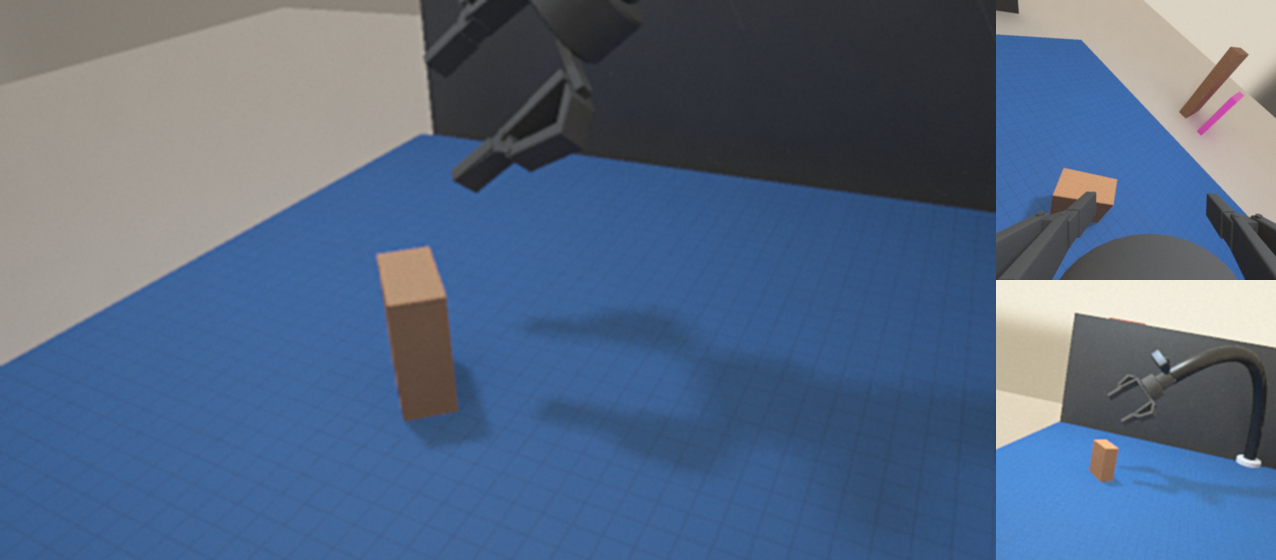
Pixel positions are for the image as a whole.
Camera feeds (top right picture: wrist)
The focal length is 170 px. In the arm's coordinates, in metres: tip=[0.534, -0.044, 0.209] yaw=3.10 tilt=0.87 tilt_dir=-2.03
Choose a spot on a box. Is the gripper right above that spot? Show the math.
Box: at (1079, 185)
Going straight down, the gripper lands at: (1104, 239)
Gap right in the picture ≈ -0.064 m
Gap up in the picture ≈ 0.039 m
Picture right, in the arm's axes = (cos(yaw), sin(yaw)) = (cos(3.10), sin(3.10)) = (-0.999, 0.042)
Picture up, in the arm's axes = (-sin(yaw), cos(yaw)) = (-0.042, -0.999)
Move = gap right × picture right + gap up × picture up = -0.064 × (-0.999, 0.042) + 0.039 × (-0.042, -0.999) = (0.062, -0.042) m
Target = tip + move = (0.534, -0.044) + (0.062, -0.042) = (0.596, -0.086) m
Length of the move = √(0.062² + (-0.042)²) = 0.075 m
Lined up (within 0.02 m)? 0.075 ≥ 0.02, so no
